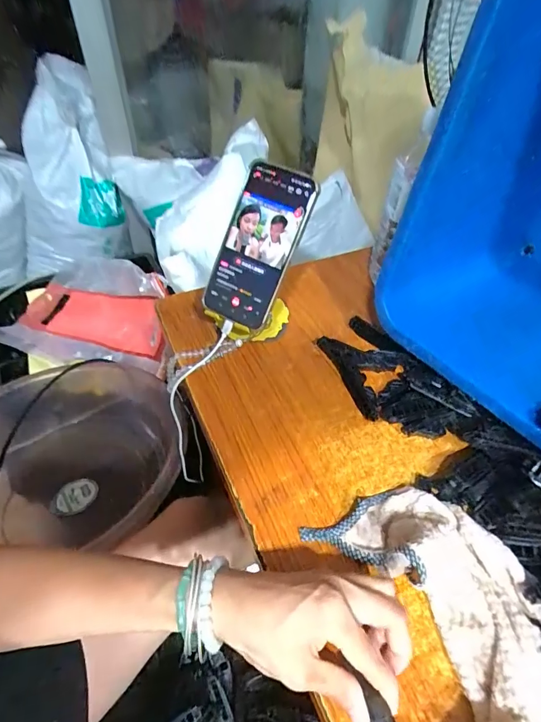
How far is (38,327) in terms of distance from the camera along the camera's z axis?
0.890m

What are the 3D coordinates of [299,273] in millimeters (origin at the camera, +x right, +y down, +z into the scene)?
(41, -125, 569)

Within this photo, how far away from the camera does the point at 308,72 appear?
59.92 inches

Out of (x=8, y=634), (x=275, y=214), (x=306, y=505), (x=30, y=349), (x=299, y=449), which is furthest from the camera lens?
(x=30, y=349)

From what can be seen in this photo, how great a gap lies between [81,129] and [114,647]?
3.601 ft

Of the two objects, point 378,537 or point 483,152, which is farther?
point 483,152

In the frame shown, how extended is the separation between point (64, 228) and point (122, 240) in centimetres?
14.3

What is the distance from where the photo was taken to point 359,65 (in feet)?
2.801

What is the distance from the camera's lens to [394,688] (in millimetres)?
247

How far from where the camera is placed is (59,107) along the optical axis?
100.4cm

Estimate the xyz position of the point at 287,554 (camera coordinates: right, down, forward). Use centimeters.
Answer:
(1.4, 15.4, 31.8)

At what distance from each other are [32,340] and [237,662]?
745 mm

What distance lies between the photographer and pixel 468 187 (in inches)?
16.05

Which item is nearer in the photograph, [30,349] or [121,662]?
[121,662]

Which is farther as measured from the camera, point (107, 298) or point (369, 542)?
point (107, 298)

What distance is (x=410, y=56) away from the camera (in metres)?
1.165

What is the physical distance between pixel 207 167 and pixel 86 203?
12.98 inches

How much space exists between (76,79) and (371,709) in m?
1.233

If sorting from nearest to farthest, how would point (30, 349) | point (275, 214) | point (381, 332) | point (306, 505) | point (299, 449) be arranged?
point (306, 505) → point (299, 449) → point (275, 214) → point (381, 332) → point (30, 349)

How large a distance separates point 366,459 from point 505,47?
35.1 centimetres

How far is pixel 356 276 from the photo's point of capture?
559 mm

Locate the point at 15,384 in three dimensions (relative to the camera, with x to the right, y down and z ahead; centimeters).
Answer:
(-42.6, 3.9, 66.9)

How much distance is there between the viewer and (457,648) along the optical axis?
0.890 ft
